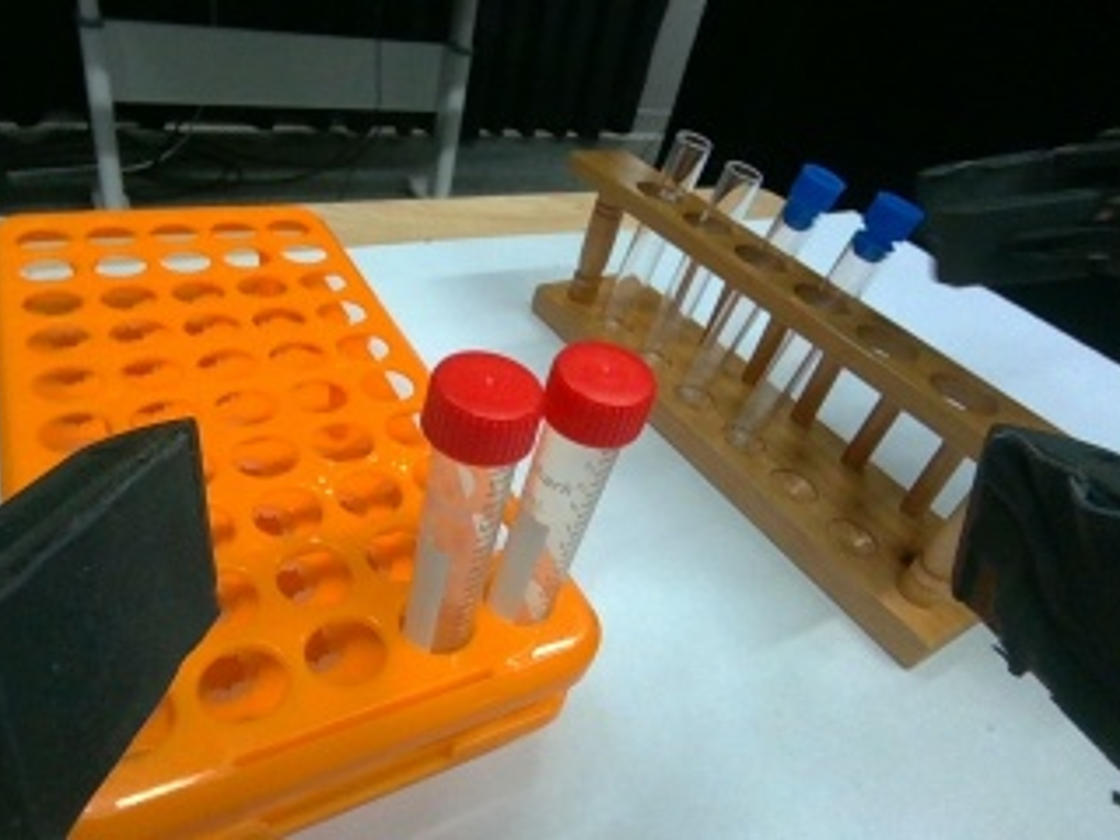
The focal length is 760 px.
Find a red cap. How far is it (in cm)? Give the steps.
Location: (481, 400)
Endpoints: (429, 397), (541, 422)
Span in the image = √((541 − 429)² + (422 − 397)²) = 115 px
Physical span ≈ 2.0 cm
Distance = focal length × physical span ÷ span in the image = 760 × 2.0 ÷ 115 = 13.2 cm
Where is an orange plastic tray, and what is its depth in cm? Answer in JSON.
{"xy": [197, 313], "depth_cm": 25.7}
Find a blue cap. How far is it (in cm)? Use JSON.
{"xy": [890, 218], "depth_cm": 25.0}
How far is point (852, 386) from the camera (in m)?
0.405
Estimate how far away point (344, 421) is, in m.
0.229
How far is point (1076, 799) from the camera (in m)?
0.234
